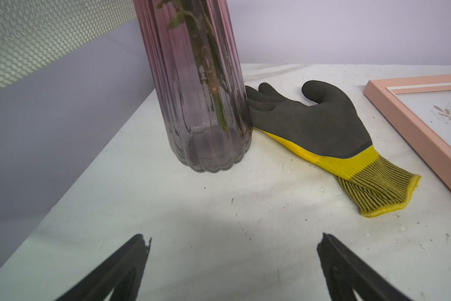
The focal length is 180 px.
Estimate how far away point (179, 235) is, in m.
0.167
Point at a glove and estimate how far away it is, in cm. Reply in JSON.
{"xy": [321, 131], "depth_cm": 20.4}
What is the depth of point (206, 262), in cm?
15.0
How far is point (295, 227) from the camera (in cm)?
16.2
